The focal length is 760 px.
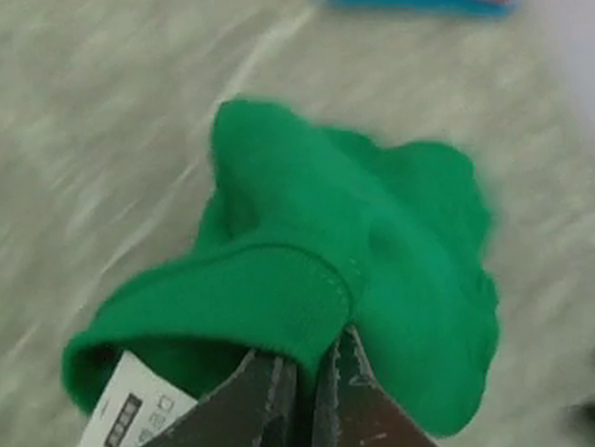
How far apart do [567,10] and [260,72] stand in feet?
1.097

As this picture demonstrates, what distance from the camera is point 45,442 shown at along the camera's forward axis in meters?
0.451

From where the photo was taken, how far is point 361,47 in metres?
0.671

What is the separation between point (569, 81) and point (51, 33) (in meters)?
0.495

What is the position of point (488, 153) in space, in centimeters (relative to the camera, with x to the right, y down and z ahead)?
(18.0, -6.6, 70.3)

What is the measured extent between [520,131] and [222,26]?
1.034 ft

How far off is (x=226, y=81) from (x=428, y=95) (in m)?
0.202

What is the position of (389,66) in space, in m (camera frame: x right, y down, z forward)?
(0.084, -0.141, 0.680)

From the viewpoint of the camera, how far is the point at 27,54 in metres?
0.525

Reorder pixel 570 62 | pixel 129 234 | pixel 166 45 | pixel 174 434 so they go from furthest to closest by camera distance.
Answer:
1. pixel 570 62
2. pixel 166 45
3. pixel 129 234
4. pixel 174 434

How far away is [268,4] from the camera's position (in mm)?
636

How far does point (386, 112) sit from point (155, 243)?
0.248 m

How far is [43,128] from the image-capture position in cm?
51.3

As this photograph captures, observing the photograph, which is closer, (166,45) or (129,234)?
(129,234)

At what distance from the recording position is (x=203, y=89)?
580 millimetres

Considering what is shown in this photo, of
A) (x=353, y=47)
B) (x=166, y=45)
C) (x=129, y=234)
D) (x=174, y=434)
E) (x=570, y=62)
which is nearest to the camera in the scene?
(x=174, y=434)

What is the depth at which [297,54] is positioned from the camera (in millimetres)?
634

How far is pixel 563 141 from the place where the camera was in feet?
2.499

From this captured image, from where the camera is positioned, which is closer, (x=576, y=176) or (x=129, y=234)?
(x=129, y=234)

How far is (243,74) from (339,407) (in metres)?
0.527

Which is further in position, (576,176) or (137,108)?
(576,176)

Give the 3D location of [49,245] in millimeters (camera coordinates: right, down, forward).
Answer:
(-157, 14, 490)

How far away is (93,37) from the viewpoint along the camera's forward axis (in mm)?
551
